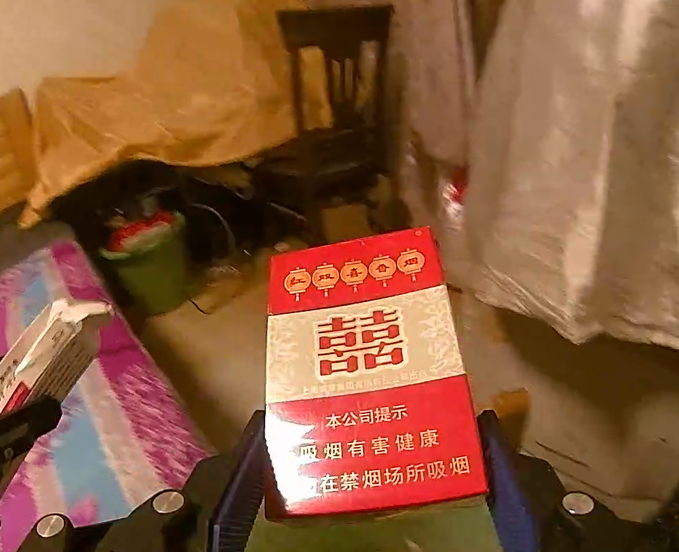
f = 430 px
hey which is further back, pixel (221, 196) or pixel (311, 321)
My answer is pixel (221, 196).
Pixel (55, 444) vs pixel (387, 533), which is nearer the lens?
Pixel (387, 533) is nearer.
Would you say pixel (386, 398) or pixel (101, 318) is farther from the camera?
The farther one is pixel (101, 318).
